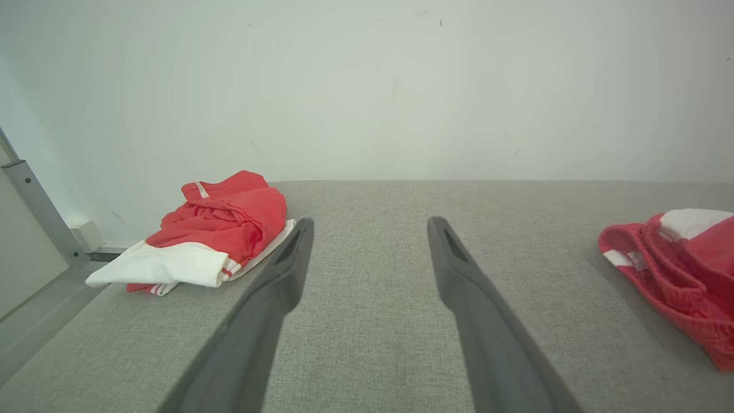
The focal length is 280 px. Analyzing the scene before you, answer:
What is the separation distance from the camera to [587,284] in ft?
0.800

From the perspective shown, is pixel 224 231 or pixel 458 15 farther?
pixel 458 15

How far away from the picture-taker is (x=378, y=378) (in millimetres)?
192

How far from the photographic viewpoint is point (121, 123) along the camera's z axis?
2.077ft

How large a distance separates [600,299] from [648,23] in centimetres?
58.1

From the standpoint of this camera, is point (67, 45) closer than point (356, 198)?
No

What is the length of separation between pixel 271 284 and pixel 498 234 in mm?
288

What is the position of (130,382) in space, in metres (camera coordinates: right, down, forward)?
(-0.178, 0.122, 0.198)

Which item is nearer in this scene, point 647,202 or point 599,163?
point 647,202

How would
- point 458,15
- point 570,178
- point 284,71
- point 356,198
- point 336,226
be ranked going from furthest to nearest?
point 570,178
point 284,71
point 458,15
point 356,198
point 336,226

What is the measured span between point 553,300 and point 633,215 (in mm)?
217

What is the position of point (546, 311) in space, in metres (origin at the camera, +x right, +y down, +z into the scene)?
(0.145, 0.076, 0.224)

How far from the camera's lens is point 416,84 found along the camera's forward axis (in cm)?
55.1

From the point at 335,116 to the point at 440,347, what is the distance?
0.511 metres

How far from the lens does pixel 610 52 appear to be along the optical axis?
0.499m

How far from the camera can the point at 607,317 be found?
216 millimetres

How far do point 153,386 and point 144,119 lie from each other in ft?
2.172

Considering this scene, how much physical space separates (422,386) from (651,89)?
0.723m

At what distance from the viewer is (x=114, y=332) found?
23.8cm

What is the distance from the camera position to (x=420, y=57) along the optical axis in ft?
1.734

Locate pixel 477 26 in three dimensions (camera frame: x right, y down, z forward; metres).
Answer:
(0.200, -0.352, 0.498)

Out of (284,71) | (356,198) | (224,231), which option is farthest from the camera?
(284,71)

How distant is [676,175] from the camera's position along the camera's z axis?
0.595 m
